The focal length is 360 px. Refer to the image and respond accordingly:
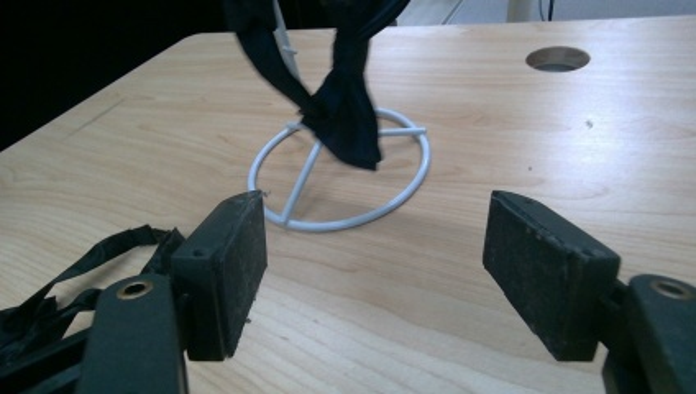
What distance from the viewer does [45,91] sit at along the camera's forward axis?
2.963 ft

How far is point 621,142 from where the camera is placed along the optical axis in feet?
0.743

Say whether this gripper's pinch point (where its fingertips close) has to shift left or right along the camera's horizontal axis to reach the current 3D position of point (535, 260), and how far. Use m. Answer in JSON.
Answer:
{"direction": "right", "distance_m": 0.032}

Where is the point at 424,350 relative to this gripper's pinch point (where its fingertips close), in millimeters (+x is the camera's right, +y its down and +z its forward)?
(26, 63, 49)

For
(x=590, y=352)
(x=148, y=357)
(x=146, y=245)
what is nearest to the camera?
(x=148, y=357)

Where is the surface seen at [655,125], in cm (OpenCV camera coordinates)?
(20.1, -4.6, 23.0)

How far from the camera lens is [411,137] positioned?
0.273 meters

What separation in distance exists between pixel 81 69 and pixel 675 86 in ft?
4.043

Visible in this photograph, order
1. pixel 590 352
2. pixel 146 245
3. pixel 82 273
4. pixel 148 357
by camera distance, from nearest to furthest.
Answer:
1. pixel 148 357
2. pixel 590 352
3. pixel 82 273
4. pixel 146 245

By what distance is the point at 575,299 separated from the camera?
68 mm

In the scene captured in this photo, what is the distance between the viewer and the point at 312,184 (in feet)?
0.845

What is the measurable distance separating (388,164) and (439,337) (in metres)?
0.128

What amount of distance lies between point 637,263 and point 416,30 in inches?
13.38

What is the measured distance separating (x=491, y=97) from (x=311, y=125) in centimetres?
17.9

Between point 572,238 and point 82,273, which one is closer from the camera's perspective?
point 572,238

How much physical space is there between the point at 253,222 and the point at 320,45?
1.322 ft

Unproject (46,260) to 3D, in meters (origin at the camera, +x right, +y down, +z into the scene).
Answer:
(-0.219, 0.046, 0.258)

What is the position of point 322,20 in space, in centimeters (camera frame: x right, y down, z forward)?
(-9.3, -66.8, 134.9)

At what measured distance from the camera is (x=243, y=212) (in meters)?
0.086

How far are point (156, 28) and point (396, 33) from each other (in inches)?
42.13

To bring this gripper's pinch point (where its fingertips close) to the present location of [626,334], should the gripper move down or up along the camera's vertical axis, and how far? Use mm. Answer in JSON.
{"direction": "down", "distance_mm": 17}

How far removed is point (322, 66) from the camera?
1.303 ft

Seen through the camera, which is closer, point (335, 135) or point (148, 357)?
point (148, 357)

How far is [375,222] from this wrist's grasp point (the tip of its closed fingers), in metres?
0.109

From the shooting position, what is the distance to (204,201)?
0.883 ft

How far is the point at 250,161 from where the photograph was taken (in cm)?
29.3

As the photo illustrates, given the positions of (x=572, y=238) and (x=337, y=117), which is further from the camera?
(x=337, y=117)
